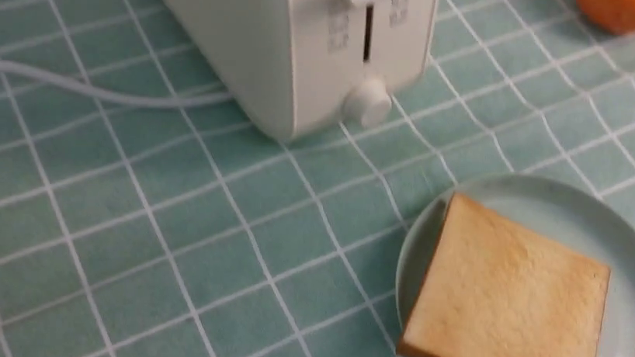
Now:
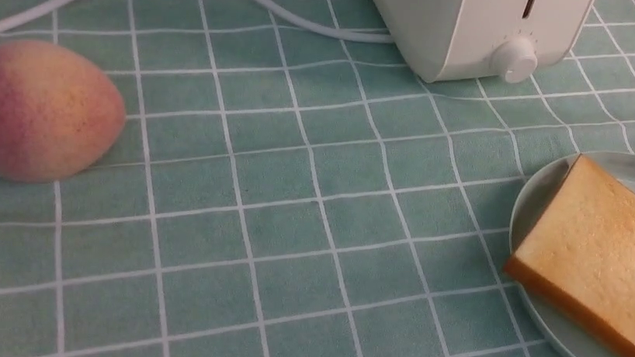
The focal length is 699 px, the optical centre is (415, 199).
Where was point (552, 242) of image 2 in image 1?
[439, 310]
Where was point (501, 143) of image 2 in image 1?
[373, 193]
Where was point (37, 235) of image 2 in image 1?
out of view
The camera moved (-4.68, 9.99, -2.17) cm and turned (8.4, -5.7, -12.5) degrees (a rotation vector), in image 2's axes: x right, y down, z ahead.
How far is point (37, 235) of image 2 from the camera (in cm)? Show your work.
Match in image 1: out of view, so can't triangulate
Depth by eye ≈ 36.4 cm
